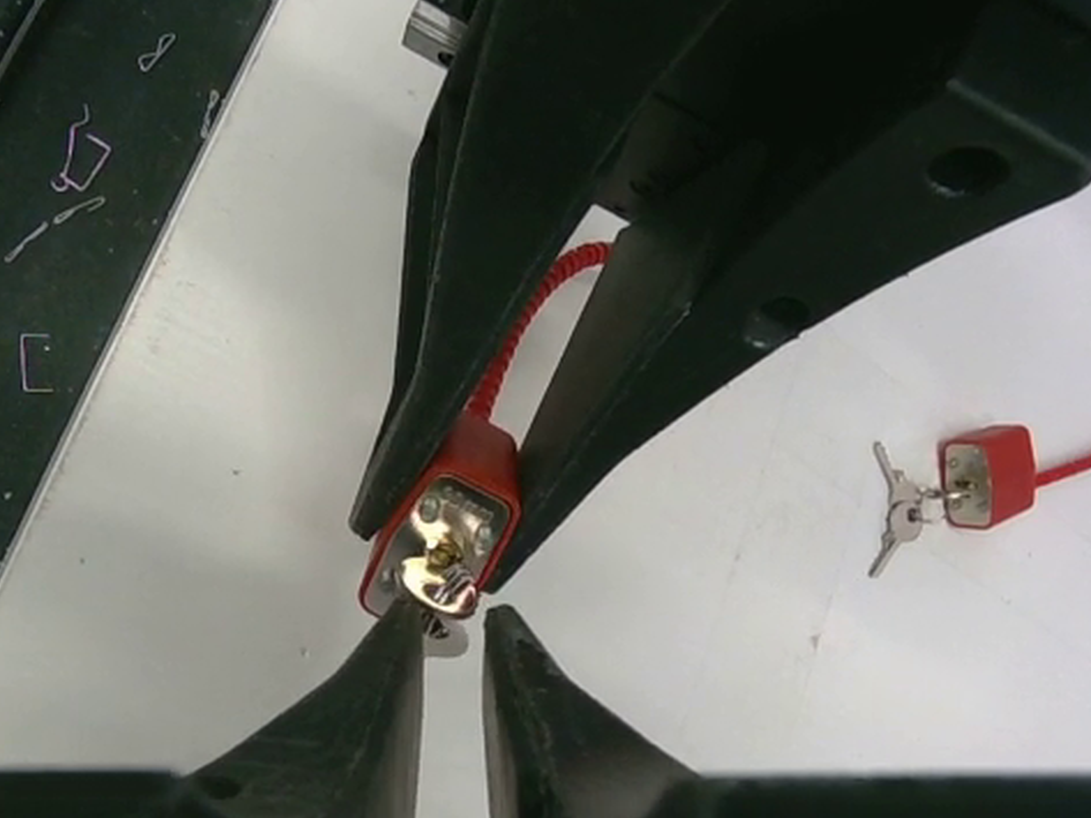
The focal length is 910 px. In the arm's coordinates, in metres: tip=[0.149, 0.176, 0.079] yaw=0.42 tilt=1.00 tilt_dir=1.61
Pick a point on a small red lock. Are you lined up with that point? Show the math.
Small red lock: at (988, 468)
Where the gripper would land if it went straight down: (300, 599)
Offset right in the picture ≈ 0.250 m
Offset up in the picture ≈ 0.038 m
Picture right, in the arm's axes = (cos(yaw), sin(yaw)) = (cos(0.42), sin(0.42)) = (0.913, 0.408)
Picture up, in the arm's axes = (-sin(yaw), cos(yaw)) = (-0.408, 0.913)
Move = offset right × picture right + offset up × picture up = 0.250 × (0.913, 0.408) + 0.038 × (-0.408, 0.913) = (0.213, 0.137) m
New position = tip + move = (0.149, 0.176) + (0.213, 0.137) = (0.362, 0.313) m
Length of the move = √(0.213² + 0.137²) = 0.253 m
Lined up (within 0.02 m)? 0.253 ≥ 0.02, so no
